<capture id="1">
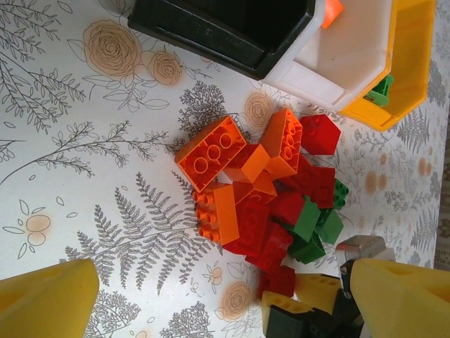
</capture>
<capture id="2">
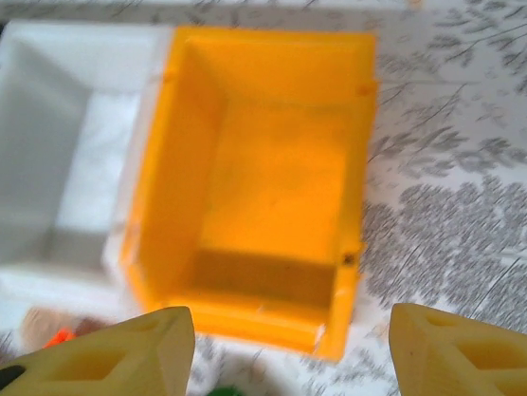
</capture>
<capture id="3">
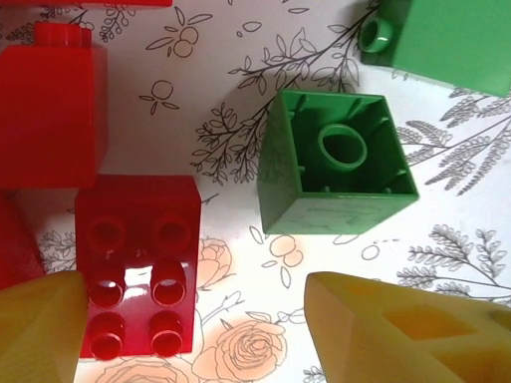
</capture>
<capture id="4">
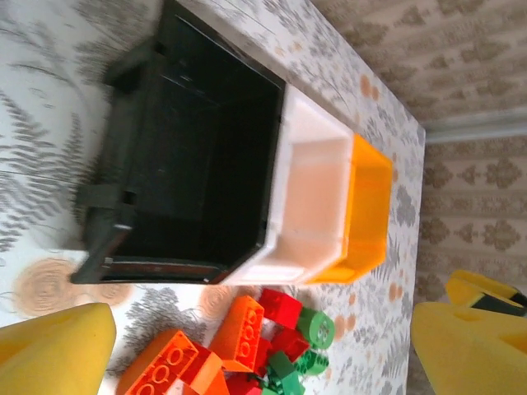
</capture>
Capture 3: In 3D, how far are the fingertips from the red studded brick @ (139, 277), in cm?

About 2.0 centimeters.

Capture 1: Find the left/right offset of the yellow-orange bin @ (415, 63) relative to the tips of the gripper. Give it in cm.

24.6 centimeters right.

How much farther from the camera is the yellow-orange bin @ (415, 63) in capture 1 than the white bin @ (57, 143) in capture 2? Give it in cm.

7.8 centimeters.

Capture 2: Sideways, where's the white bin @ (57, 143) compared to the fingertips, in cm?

17.6 centimeters left.

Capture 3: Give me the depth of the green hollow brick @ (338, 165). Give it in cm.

About 9.7 centimeters.

